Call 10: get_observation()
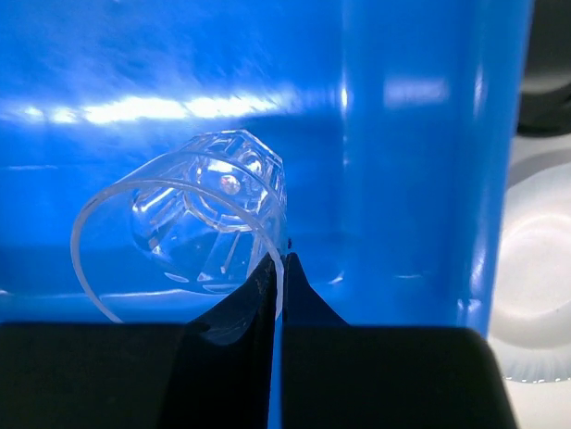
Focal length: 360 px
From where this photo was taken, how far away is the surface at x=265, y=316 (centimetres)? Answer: 8.7 cm
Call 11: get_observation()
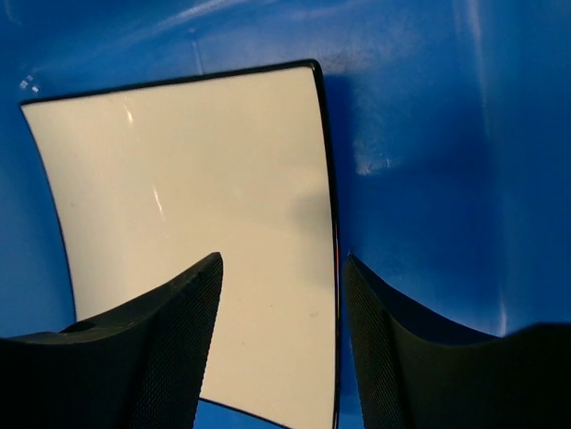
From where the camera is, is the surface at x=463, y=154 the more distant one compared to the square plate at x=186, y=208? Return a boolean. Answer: False
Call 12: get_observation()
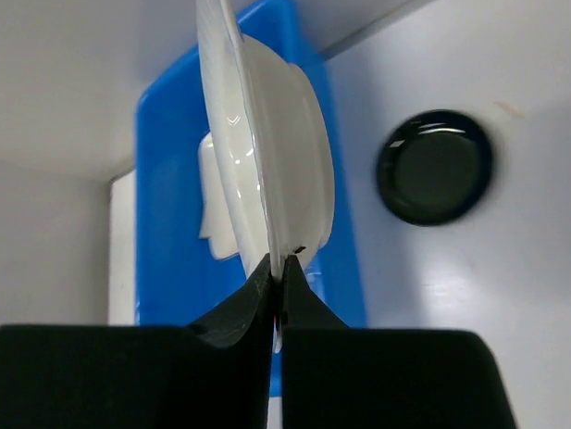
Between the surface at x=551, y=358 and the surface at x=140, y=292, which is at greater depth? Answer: The surface at x=140, y=292
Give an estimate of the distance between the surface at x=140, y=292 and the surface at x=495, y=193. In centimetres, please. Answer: 53.4 cm
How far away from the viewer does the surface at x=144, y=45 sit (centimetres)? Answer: 57.8 cm
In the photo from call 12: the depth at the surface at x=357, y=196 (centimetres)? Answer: 52.7 cm
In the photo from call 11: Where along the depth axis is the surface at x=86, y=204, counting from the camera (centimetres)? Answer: 26.0 cm
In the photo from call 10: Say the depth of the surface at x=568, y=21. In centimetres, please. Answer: 22.9 cm
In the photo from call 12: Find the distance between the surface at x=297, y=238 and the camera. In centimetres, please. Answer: 15.0 cm
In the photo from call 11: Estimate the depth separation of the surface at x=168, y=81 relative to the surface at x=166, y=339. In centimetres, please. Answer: 12.9 cm
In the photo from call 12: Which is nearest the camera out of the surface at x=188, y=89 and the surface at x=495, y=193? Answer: The surface at x=495, y=193
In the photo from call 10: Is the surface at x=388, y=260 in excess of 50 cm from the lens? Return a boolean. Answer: False
